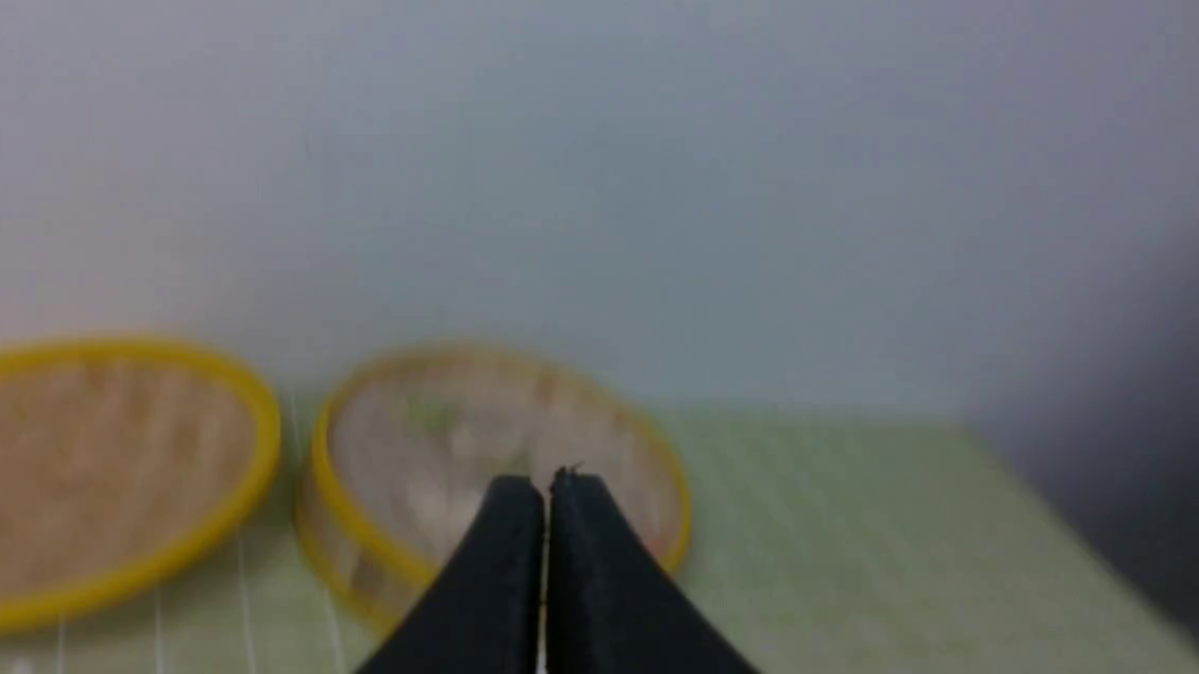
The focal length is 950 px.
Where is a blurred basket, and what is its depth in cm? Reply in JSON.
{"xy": [345, 506], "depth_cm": 54.2}
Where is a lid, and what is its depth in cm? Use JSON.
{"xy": [52, 483], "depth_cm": 53.7}
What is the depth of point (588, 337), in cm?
79.9
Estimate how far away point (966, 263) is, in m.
0.849
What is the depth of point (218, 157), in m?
0.610
